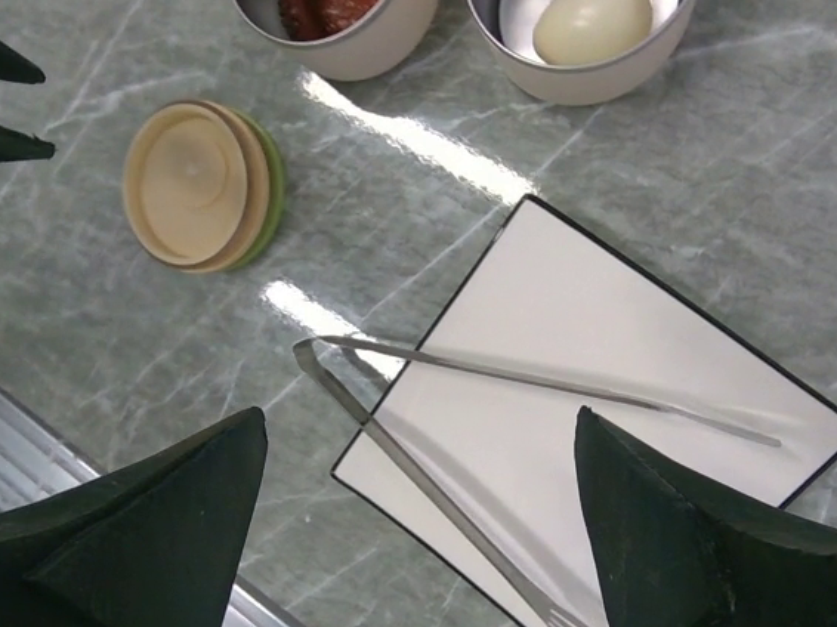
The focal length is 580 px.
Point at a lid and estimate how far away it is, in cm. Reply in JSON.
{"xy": [184, 170], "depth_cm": 38.9}
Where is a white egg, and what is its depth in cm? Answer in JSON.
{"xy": [578, 33], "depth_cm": 29.5}
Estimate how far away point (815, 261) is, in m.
0.311
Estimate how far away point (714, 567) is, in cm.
7.2
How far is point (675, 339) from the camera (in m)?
0.319
